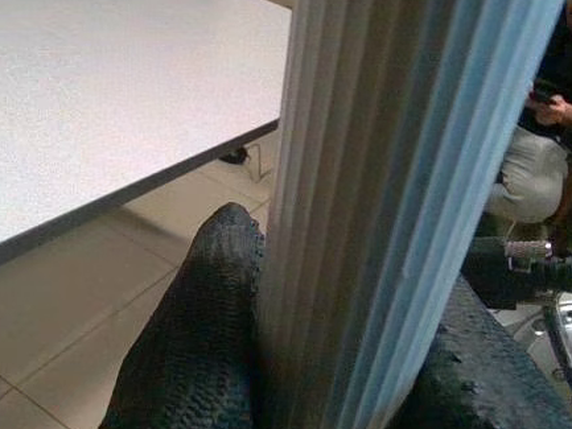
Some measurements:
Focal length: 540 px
**How far is pixel [276, 283] from me, looking through this camera?**
About 2.3 in.

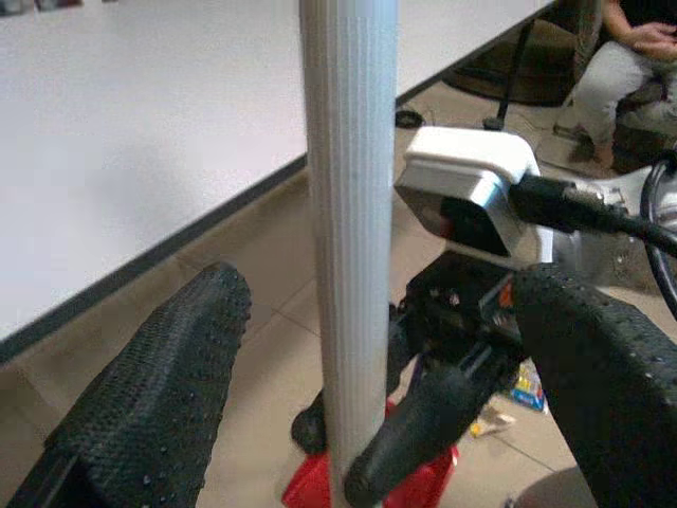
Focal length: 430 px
**How far is pixel [389, 419] from me, looking through this camera?**
About 5.7 in.

